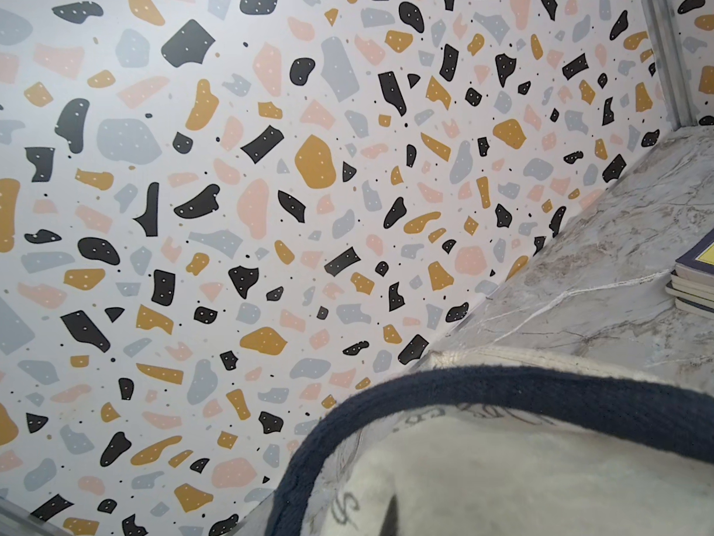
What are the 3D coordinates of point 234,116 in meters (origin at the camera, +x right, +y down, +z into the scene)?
(-0.148, -0.179, 0.549)

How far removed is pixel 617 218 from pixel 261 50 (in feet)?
1.859

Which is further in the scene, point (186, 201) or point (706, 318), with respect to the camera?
point (186, 201)

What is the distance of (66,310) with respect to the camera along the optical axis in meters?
0.545

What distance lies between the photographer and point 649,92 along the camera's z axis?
2.219ft

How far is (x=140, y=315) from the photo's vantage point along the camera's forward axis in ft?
1.852

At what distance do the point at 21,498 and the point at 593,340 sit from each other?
74.9cm

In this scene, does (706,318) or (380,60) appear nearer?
(706,318)

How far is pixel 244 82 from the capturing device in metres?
0.544

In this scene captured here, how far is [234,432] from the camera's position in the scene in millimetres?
624

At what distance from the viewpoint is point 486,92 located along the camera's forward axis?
0.612 m

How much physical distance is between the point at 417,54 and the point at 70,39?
0.404m

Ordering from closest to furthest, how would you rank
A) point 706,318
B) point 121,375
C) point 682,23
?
1. point 706,318
2. point 121,375
3. point 682,23

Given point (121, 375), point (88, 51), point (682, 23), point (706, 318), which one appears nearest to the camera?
point (706, 318)

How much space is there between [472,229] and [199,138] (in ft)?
1.355

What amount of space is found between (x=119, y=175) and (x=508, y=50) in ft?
1.858

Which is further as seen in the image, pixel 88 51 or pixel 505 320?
pixel 505 320

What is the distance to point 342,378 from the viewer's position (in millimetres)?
651

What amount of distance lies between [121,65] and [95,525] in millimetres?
565

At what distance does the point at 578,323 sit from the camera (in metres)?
0.477

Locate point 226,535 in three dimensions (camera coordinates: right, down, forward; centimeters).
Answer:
(-19.9, 39.6, 64.4)

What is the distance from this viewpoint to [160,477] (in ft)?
2.000

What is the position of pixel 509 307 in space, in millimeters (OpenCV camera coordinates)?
(244, 60, 591)
